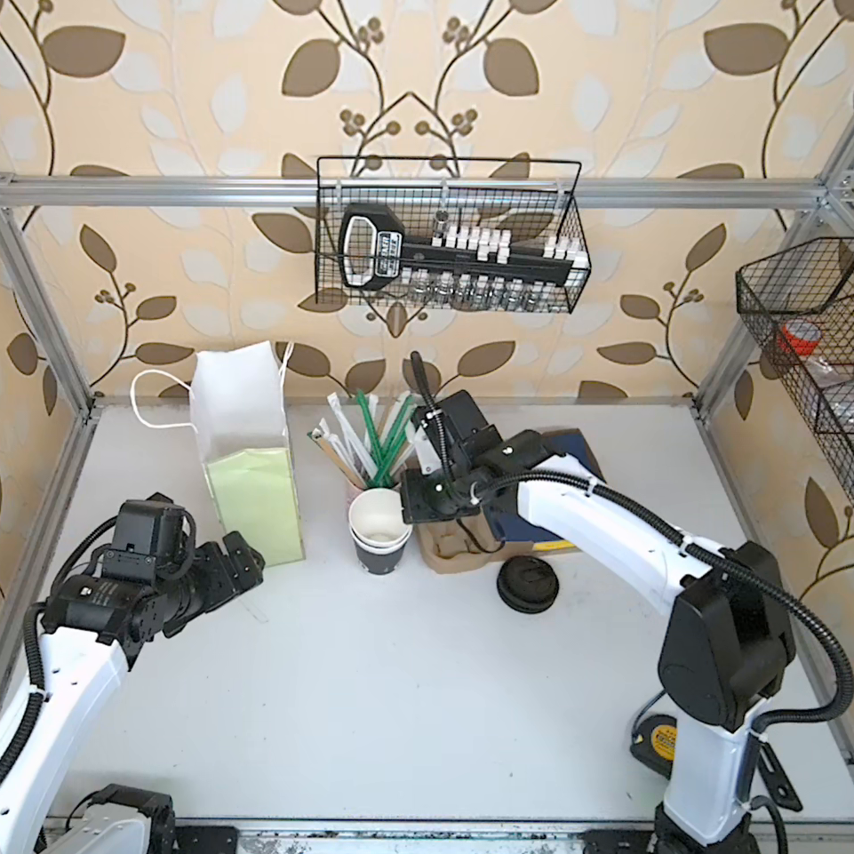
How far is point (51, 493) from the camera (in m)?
1.160
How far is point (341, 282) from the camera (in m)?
0.912
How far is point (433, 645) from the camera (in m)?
0.932
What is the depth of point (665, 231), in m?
0.992
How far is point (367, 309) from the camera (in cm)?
111.0
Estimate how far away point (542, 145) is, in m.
0.900
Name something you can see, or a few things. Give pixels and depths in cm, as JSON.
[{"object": "black plastic cup lid", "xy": [526, 584], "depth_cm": 96.3}, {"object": "black tool in basket", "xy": [375, 254], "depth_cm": 86.1}, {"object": "red item in basket", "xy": [798, 337], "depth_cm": 88.8}]
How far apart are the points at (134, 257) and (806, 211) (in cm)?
100.5
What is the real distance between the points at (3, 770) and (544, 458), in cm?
50.9
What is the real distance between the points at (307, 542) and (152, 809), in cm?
45.8
